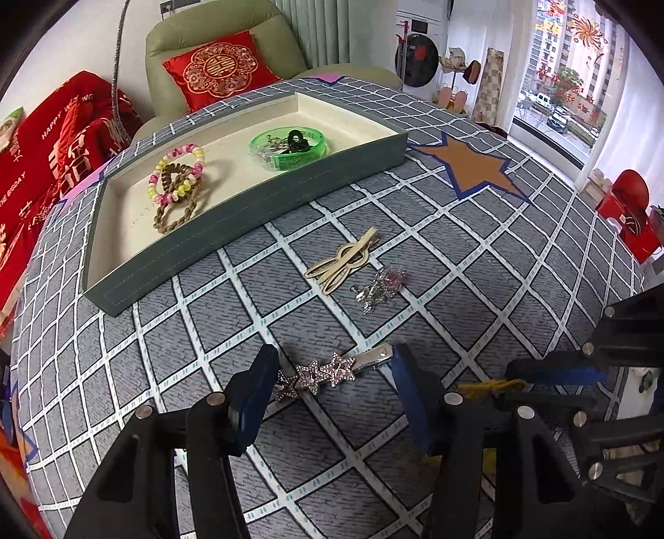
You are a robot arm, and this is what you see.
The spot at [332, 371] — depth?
Roughly 0.119m.
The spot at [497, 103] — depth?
Roughly 1.384m.
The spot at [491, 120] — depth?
Roughly 1.519m.
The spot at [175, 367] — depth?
Roughly 0.121m.
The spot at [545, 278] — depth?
Roughly 0.148m.
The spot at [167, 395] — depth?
Roughly 0.112m.
